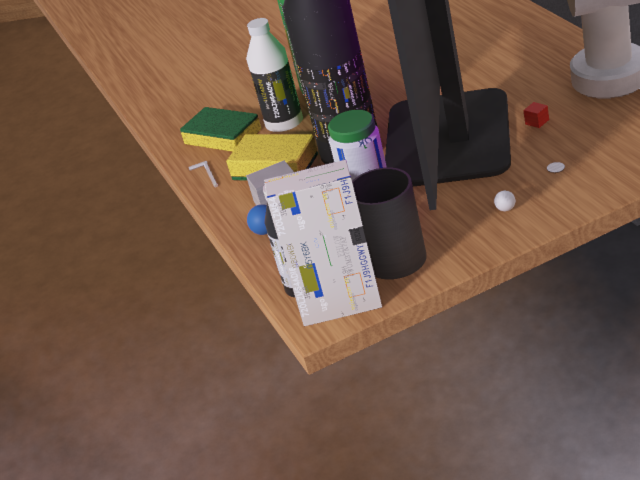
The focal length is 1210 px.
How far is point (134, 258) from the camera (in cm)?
328.5
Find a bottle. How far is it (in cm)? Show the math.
Pixel: (272, 78)
Edges: (256, 19), (286, 129)
Size in pixels = √((286 − 256)² + (129 − 19)²) = 114 px
Actual size ≈ 17.0 cm
Depth = focal length × actual size / size in pixels = 1210 × 17.0 / 114 = 180.4 cm
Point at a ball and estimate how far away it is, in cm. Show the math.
Pixel: (257, 219)
Edges: (256, 205), (257, 233)
Size in pixels = √((257 − 256)² + (233 − 205)²) = 28 px
Actual size ≈ 3.6 cm
Depth = focal length × actual size / size in pixels = 1210 × 3.6 / 28 = 155.6 cm
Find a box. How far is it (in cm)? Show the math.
Pixel: (323, 242)
Edges: (283, 253), (363, 233)
Size in pixels = √((363 − 283)² + (253 − 233)²) = 82 px
Actual size ≈ 9.2 cm
Depth = focal length × actual size / size in pixels = 1210 × 9.2 / 82 = 135.8 cm
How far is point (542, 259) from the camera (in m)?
1.45
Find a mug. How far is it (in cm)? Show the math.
Pixel: (390, 222)
Edges: (378, 168), (404, 276)
Size in pixels = √((404 − 378)² + (276 − 168)²) = 111 px
Actual size ≈ 13.2 cm
Depth = focal length × actual size / size in pixels = 1210 × 13.2 / 111 = 143.9 cm
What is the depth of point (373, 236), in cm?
141.5
